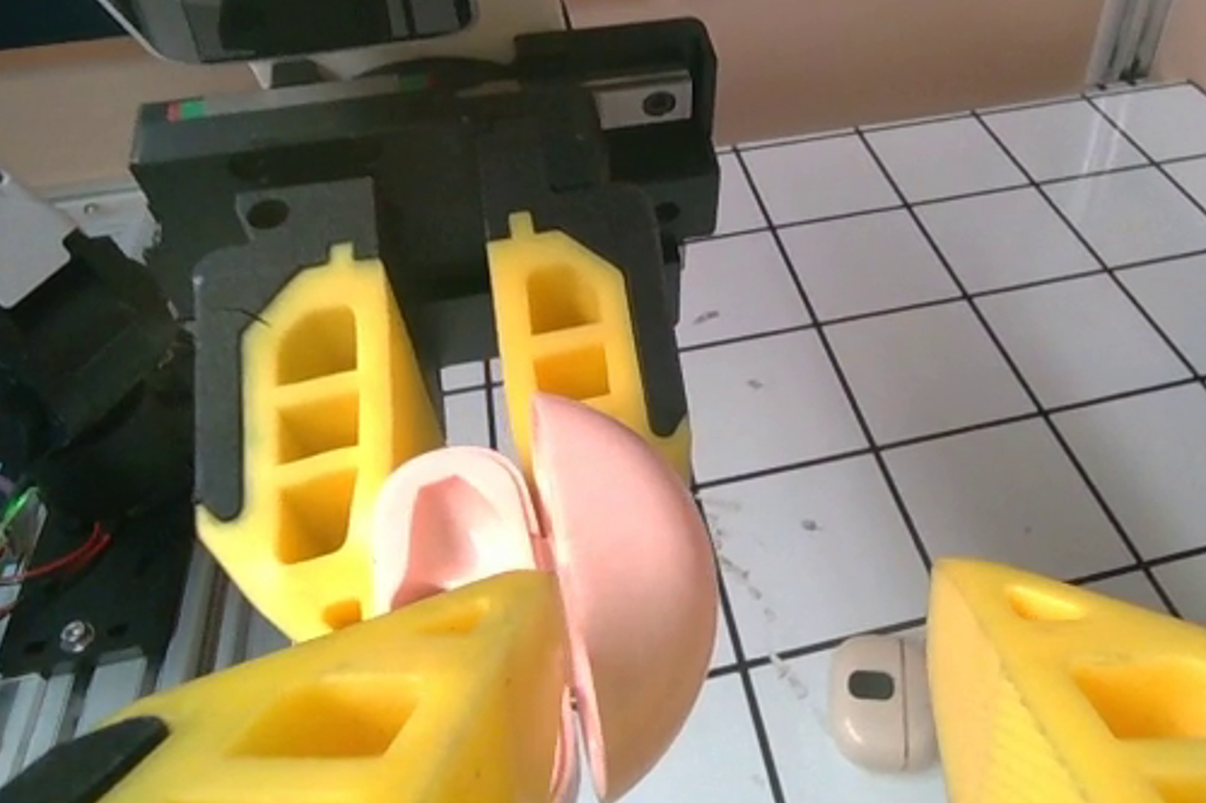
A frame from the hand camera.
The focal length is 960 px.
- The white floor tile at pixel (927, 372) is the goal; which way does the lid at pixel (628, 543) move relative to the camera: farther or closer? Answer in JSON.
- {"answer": "farther"}
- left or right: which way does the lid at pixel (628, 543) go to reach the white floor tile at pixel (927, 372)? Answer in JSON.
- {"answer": "right"}
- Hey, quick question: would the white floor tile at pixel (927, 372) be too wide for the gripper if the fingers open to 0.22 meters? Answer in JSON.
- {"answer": false}
